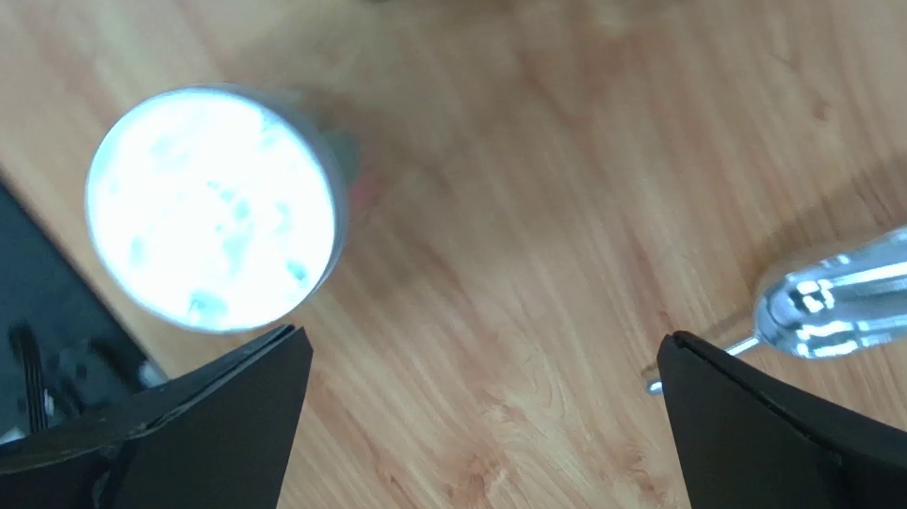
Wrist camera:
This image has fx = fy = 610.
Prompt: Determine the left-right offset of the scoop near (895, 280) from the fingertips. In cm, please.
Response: Roughly 20 cm to the right for the scoop near (895, 280).

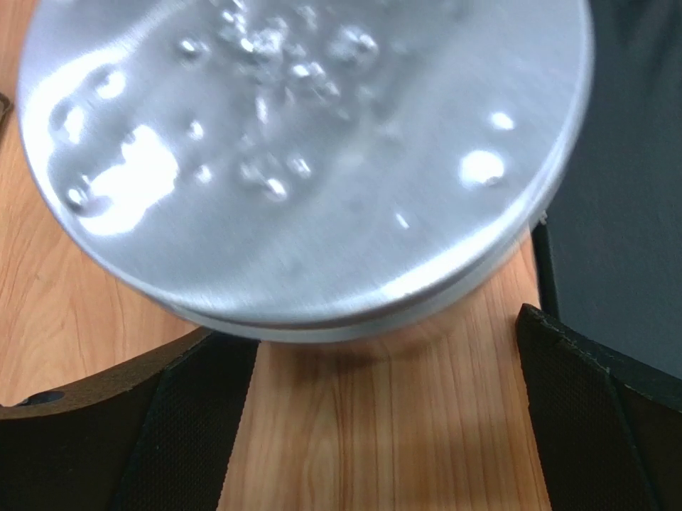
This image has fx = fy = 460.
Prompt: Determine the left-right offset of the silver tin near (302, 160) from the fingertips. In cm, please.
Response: Roughly 1 cm to the left for the silver tin near (302, 160).

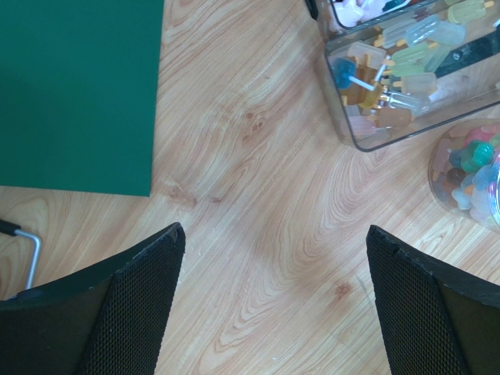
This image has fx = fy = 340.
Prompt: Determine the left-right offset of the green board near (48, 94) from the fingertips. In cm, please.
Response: Roughly 18 cm to the left for the green board near (48, 94).

